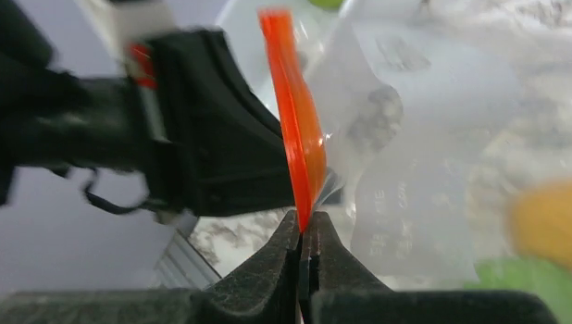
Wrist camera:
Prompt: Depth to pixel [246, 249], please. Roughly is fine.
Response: approximately 67 centimetres

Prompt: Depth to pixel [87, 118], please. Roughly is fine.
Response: approximately 23 centimetres

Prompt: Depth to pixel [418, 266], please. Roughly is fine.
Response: approximately 45 centimetres

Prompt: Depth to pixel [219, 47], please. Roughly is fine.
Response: approximately 23 centimetres

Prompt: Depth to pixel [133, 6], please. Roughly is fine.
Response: approximately 20 centimetres

